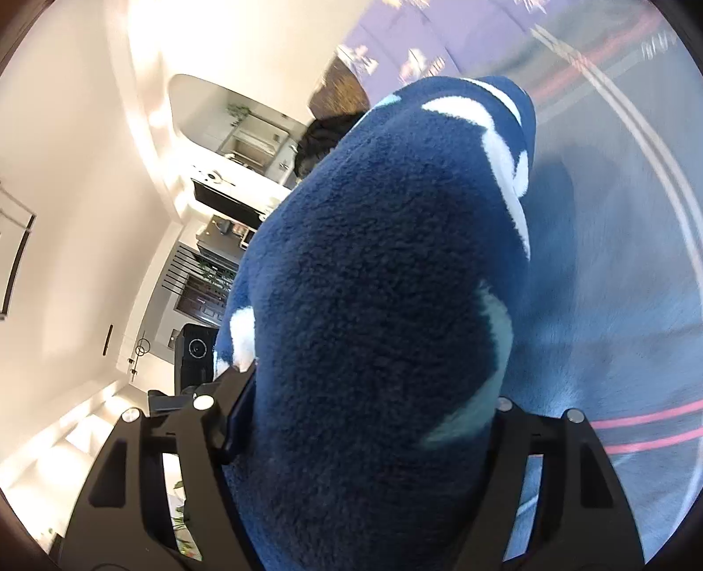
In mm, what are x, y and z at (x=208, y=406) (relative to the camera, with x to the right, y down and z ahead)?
(-45, 38, 71)

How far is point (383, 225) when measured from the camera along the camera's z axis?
7.1 cm

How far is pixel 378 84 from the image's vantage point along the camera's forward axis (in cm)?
97.7

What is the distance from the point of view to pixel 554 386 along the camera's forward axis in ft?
0.345

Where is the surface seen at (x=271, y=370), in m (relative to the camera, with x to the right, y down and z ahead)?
(-0.023, 0.024, 0.072)

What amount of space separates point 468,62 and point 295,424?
0.870 metres

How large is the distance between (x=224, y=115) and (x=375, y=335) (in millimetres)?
4537

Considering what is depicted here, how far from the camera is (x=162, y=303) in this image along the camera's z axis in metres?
4.298

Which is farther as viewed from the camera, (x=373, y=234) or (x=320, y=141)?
(x=320, y=141)

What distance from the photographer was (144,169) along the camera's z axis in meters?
2.436

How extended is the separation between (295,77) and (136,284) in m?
4.261

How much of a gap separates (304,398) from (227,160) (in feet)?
11.084

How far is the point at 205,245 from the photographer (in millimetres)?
4247

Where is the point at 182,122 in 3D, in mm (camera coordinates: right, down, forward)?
(-1995, -1907, 2305)

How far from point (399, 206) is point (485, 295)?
34 millimetres

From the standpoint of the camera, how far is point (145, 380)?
11.089 feet

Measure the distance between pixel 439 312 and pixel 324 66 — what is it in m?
1.770

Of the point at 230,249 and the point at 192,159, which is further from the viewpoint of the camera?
the point at 230,249

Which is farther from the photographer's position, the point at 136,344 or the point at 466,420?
the point at 136,344

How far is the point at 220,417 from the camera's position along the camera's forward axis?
0.070 metres

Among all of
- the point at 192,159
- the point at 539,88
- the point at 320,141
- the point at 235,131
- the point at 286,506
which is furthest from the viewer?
the point at 235,131

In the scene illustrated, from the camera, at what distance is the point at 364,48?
92.3 centimetres

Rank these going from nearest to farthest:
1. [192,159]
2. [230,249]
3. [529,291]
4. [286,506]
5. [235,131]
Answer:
[286,506] < [529,291] < [192,159] < [235,131] < [230,249]
